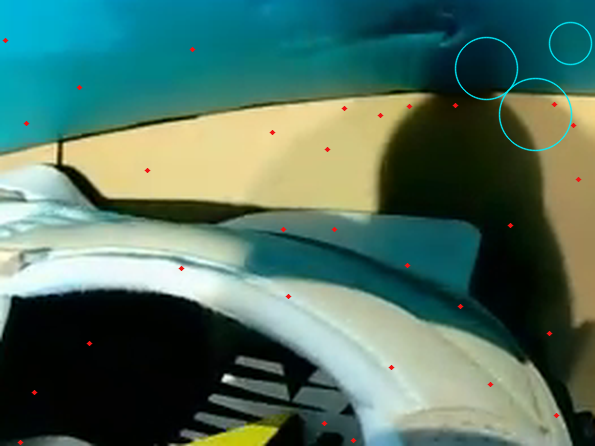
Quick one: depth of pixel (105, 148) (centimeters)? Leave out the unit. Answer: 17
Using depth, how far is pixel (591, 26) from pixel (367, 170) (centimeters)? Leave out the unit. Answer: 8
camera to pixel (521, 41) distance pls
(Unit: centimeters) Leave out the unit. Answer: 9
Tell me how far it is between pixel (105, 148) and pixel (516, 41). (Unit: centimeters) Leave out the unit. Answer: 14
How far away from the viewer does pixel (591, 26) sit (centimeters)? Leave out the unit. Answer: 8
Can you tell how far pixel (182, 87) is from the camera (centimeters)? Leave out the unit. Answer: 13
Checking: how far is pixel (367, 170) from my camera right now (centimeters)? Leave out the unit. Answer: 15
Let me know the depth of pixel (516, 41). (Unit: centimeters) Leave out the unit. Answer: 10
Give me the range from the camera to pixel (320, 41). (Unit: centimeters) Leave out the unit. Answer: 10
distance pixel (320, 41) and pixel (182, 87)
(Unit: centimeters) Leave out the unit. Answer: 5
